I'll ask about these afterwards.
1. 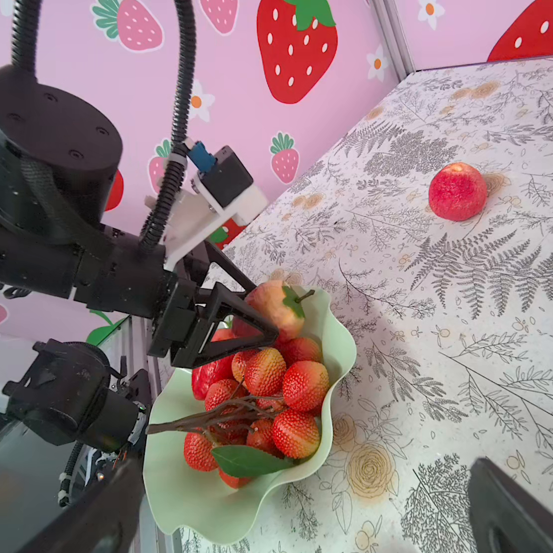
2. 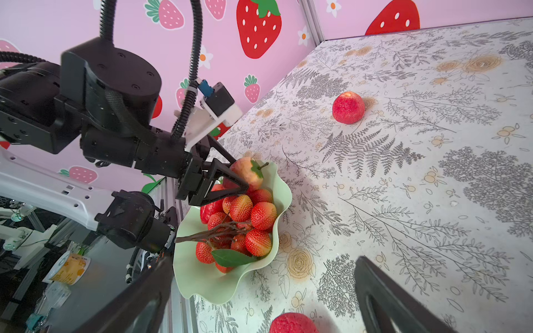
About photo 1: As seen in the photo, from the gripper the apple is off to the right.
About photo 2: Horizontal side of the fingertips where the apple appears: right
